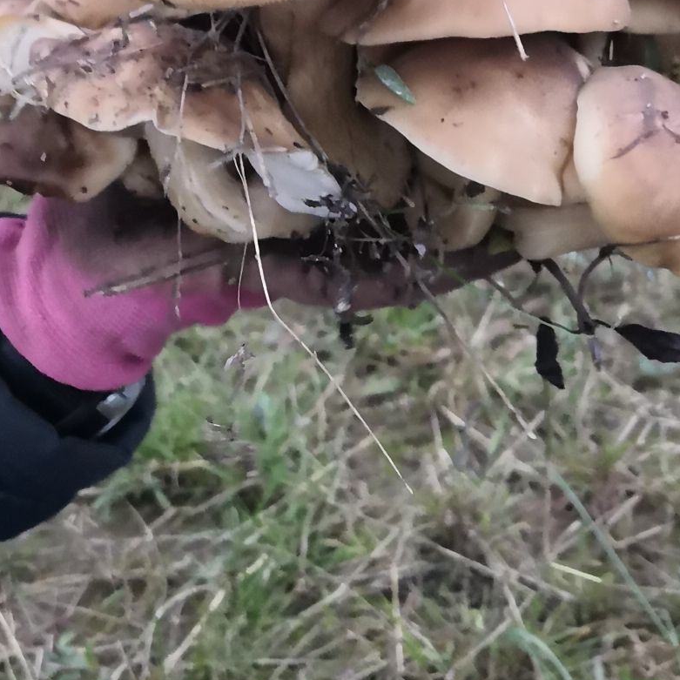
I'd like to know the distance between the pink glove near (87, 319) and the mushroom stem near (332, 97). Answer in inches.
About 5.1 in.
